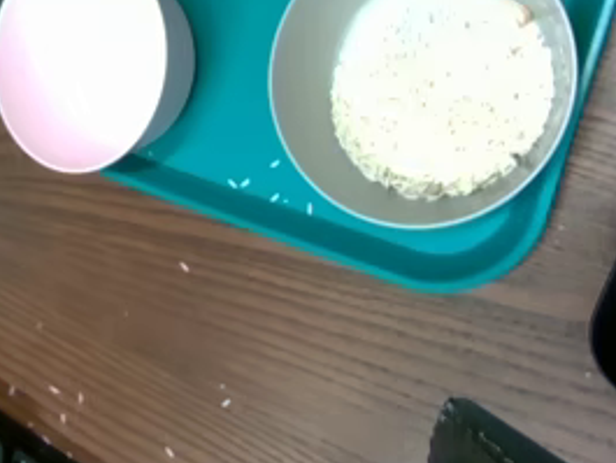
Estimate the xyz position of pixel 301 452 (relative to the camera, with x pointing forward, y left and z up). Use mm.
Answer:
(394, 6, -109)

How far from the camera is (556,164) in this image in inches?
12.45

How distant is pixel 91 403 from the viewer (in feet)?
1.47

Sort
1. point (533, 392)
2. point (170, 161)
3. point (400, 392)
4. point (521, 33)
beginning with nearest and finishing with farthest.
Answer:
point (521, 33)
point (533, 392)
point (400, 392)
point (170, 161)

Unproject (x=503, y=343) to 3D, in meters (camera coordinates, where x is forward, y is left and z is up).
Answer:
(0.348, -0.081, -0.046)

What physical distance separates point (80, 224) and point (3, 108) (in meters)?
0.09

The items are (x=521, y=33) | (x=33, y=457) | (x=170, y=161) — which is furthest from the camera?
(x=33, y=457)

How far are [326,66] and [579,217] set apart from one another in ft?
0.40

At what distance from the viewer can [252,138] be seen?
38.4 cm

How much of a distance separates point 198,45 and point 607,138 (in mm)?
197

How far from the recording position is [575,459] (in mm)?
342

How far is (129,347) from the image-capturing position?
0.43 m

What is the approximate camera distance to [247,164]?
38.7 cm

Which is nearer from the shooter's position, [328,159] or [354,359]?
[328,159]

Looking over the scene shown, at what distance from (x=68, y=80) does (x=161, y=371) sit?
170 mm

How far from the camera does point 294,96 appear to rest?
34.3cm

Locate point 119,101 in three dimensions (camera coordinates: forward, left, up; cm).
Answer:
(39.4, 10.2, 7.0)

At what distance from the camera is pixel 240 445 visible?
40.8 centimetres

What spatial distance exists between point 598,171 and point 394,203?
80 mm

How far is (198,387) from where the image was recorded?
415mm

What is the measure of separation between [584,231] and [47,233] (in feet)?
0.97

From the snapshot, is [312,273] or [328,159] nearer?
[328,159]

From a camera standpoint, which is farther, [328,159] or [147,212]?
[147,212]
